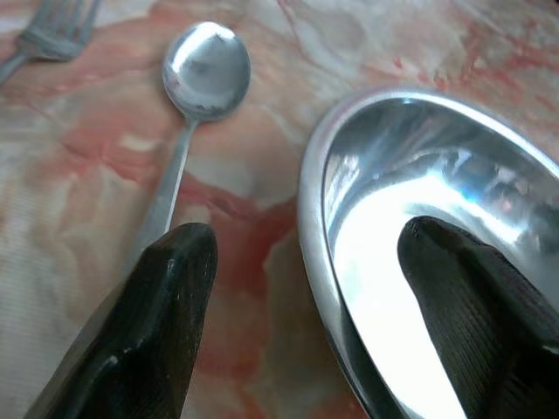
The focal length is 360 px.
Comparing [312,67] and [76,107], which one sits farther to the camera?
[312,67]

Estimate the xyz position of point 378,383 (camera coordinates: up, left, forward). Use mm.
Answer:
(-38, -20, 78)

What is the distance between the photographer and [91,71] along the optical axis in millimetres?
154

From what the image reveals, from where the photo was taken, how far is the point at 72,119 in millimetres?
138

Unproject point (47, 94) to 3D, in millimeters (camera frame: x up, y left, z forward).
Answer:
(47, 94, 140)

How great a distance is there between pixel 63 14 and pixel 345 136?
0.145m

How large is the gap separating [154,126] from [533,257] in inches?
7.57

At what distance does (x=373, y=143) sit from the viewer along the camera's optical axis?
0.155m

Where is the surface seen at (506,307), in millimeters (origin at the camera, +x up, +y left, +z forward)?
(-17, -39, 63)

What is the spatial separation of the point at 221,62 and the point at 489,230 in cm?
15.7

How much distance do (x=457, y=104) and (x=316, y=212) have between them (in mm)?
103

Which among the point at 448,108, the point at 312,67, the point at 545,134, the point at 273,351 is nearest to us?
the point at 273,351

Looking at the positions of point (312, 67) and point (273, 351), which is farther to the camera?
point (312, 67)

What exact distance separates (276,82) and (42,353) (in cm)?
16.5

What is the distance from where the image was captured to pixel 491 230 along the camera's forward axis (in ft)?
0.596

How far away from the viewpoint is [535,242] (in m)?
0.178

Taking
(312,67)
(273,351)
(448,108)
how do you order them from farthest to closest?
(312,67), (448,108), (273,351)

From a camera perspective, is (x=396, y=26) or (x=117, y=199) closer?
(x=117, y=199)

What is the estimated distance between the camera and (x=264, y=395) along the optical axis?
0.368ft

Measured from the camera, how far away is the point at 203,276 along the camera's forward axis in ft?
0.298

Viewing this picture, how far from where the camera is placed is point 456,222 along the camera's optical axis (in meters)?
0.180

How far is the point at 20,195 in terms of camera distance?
0.385 ft

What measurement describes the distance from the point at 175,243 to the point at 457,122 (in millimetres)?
140
